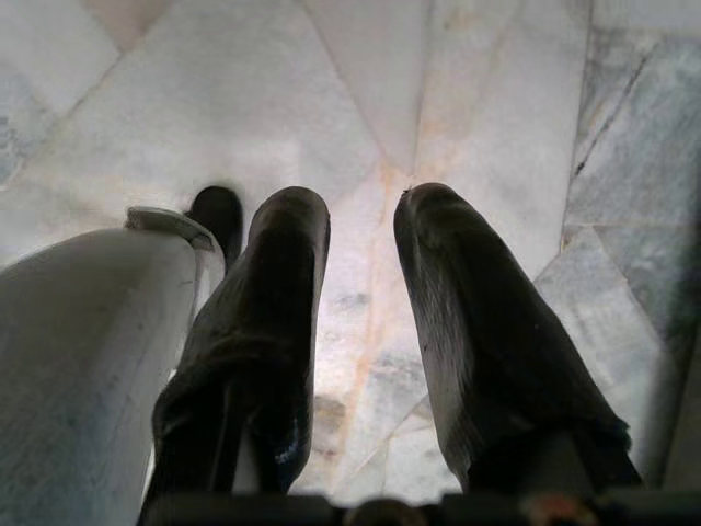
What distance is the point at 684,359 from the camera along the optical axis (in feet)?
2.84

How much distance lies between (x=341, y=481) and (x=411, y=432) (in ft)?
0.49

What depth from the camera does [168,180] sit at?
0.59 meters

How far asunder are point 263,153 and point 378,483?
589mm

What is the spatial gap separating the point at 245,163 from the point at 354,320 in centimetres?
28.3

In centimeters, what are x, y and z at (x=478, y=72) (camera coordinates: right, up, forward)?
(19.5, 27.0, 63.8)

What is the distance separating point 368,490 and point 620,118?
746 mm

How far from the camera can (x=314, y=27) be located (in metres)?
0.59

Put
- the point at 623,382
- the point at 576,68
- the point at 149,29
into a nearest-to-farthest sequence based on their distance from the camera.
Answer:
the point at 149,29
the point at 576,68
the point at 623,382

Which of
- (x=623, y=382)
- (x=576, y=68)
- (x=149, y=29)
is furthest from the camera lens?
(x=623, y=382)

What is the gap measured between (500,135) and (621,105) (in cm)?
20.7

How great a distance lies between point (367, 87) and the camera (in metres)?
0.60

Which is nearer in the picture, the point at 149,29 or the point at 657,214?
the point at 149,29

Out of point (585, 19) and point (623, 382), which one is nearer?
point (585, 19)

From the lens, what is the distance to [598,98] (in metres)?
0.67

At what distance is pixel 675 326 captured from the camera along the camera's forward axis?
2.753 feet

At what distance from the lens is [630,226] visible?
30.00 inches

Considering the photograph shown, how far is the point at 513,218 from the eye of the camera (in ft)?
2.33

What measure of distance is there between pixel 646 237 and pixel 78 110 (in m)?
0.91

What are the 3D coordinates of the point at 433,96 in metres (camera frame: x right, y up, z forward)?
(0.129, 0.234, 0.638)

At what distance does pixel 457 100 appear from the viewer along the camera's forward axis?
64.2cm

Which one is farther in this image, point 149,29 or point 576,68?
point 576,68

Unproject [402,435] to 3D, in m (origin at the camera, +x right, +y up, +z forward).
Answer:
(0.100, -0.301, 0.754)
